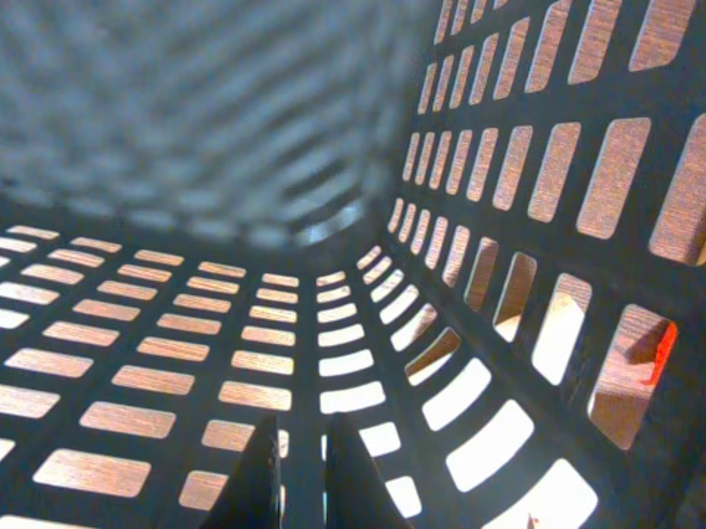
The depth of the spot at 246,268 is 29.5 cm.
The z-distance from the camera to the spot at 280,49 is 26.5 cm.
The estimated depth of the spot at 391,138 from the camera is 28.1 cm.
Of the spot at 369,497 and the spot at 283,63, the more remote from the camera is the spot at 283,63.
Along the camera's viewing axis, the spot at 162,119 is 26.8 cm out.
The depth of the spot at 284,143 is 27.7 cm.
